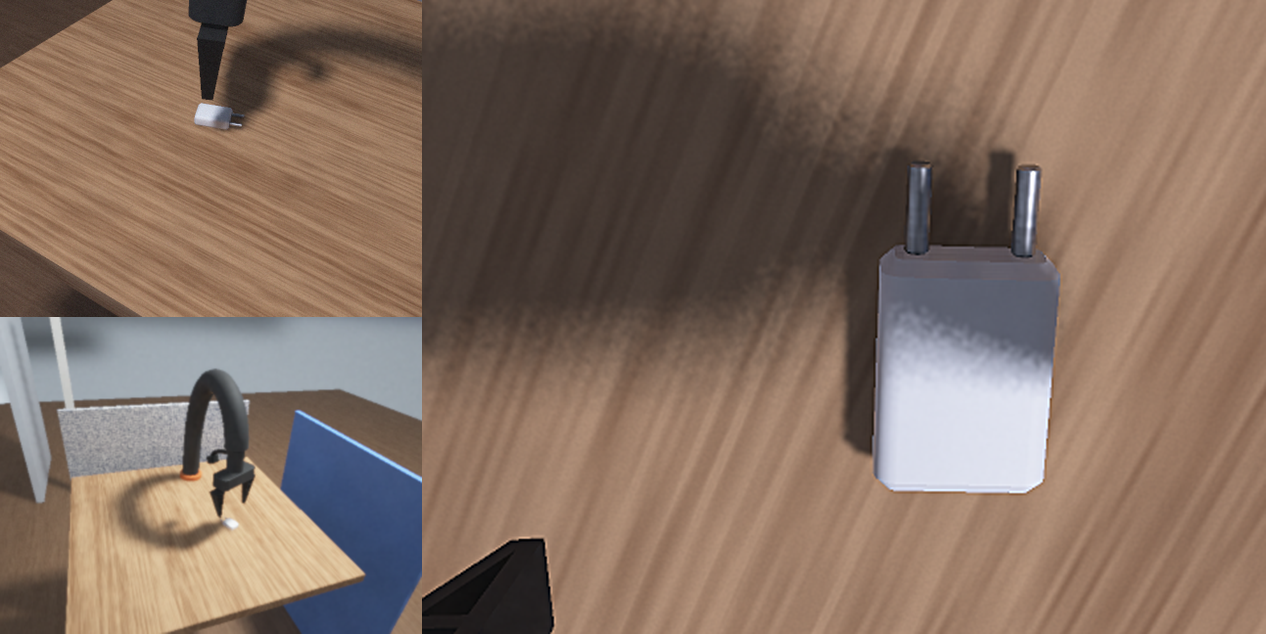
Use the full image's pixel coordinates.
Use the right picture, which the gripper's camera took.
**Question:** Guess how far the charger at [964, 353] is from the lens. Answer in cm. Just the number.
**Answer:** 20.1

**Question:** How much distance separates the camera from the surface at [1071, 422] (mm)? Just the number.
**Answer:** 222

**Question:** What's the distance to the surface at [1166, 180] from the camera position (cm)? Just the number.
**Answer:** 20.7

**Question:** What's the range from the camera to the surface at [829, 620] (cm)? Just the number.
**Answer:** 23.5

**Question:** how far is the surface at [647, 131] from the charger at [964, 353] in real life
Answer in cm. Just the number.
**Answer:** 6.8

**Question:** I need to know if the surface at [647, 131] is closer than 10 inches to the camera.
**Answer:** yes

